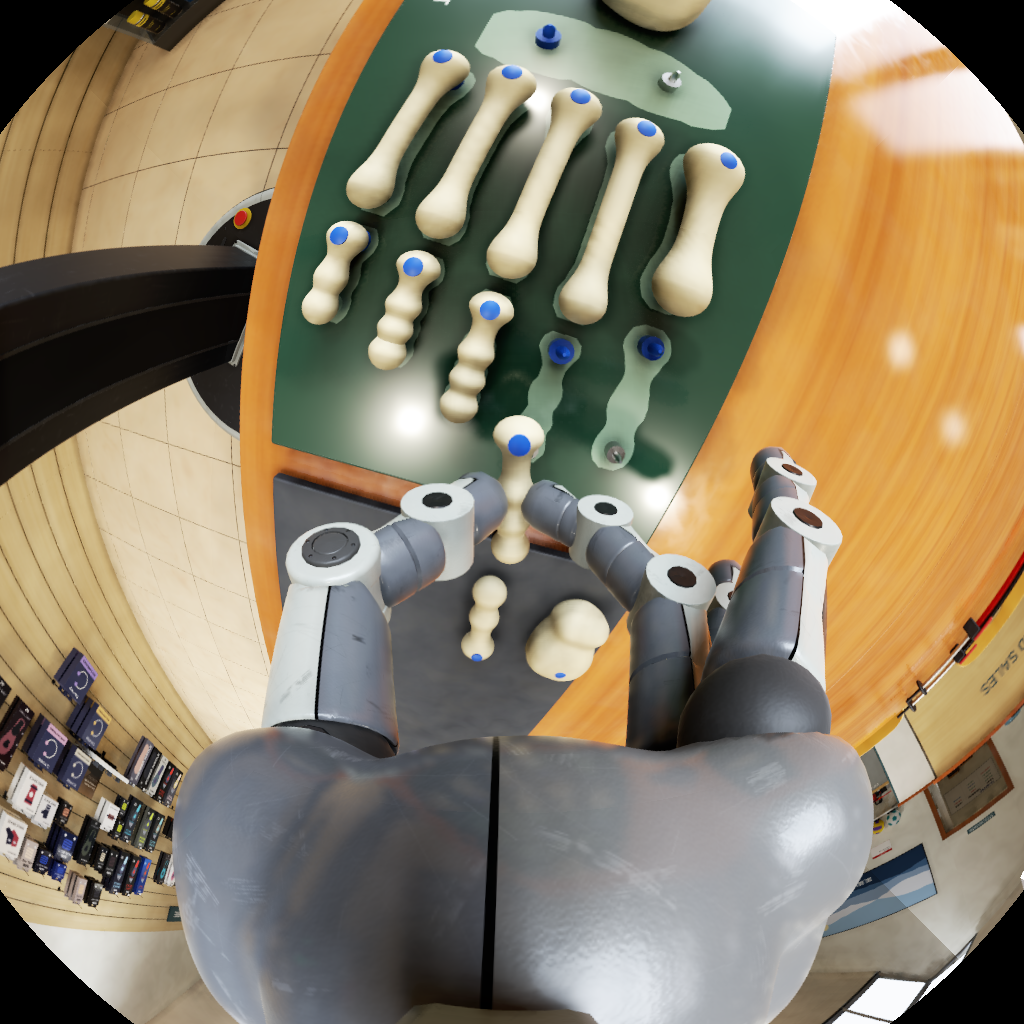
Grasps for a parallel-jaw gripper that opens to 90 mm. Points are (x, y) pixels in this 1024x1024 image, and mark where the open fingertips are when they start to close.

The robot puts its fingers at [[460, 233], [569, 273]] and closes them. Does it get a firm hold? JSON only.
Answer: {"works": false, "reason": "blocked"}

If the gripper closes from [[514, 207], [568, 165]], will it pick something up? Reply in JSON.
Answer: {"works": false, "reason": "too_narrow"}

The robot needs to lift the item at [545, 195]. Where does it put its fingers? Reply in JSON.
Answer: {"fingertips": [[503, 175], [578, 199]]}

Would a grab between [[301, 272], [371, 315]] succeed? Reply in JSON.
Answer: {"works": true}

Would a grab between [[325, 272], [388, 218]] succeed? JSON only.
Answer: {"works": false, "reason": "finger_hits_object"}

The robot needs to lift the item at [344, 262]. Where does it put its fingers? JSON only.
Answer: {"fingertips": [[311, 264], [375, 285]]}

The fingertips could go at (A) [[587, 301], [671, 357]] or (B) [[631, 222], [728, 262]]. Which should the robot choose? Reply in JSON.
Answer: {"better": "B", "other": "misses"}

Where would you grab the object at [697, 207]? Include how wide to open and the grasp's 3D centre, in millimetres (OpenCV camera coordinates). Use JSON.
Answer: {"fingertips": [[649, 216], [720, 248]], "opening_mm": 38, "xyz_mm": [80, -129, 131]}

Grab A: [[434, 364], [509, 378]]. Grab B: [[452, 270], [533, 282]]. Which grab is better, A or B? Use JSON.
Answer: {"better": "A", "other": "slips"}

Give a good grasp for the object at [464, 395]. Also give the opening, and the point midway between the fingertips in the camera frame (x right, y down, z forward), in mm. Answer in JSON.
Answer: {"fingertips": [[437, 343], [515, 366]], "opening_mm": 38, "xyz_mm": [-16, -73, 167]}

